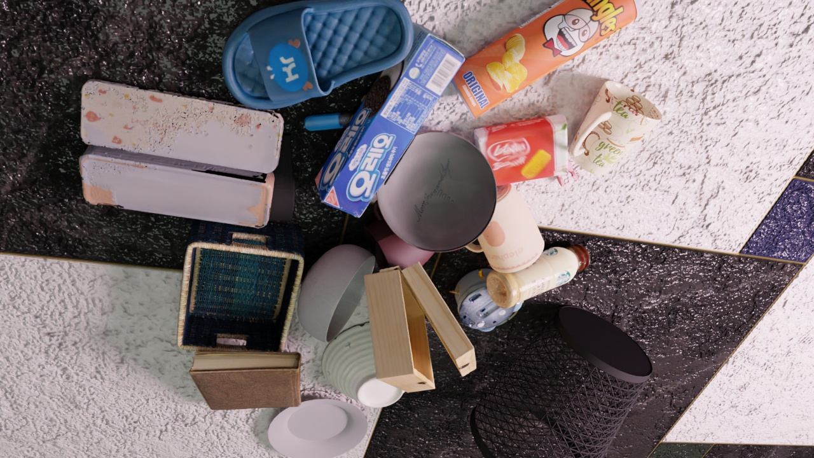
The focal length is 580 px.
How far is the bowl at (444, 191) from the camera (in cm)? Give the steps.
Edges: (473, 144), (405, 241)
Real size ~ 15.1 cm
Apparent size = sqrt((473 - 405)**2 + (241 - 144)**2) = 118 px
Depth = focal length * real size / apparent size = 580 * 15.1 / 118 = 74.2 cm
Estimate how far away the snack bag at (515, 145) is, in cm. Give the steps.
Edges: (474, 143), (567, 127)
Real size ~ 11.9 cm
Apparent size = sqrt((567 - 474)**2 + (143 - 127)**2) = 94 px
Depth = focal length * real size / apparent size = 580 * 11.9 / 94 = 73.4 cm
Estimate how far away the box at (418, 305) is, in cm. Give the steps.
Edges: (412, 265), (431, 389)
Real size ~ 16.8 cm
Apparent size = sqrt((431 - 412)**2 + (389 - 265)**2) = 125 px
Depth = focal length * real size / apparent size = 580 * 16.8 / 125 = 78.0 cm
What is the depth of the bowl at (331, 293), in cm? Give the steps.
Edges: (355, 245), (311, 335)
Real size ~ 13.6 cm
Apparent size = sqrt((355 - 311)**2 + (335 - 245)**2) = 100 px
Depth = focal length * real size / apparent size = 580 * 13.6 / 100 = 78.9 cm
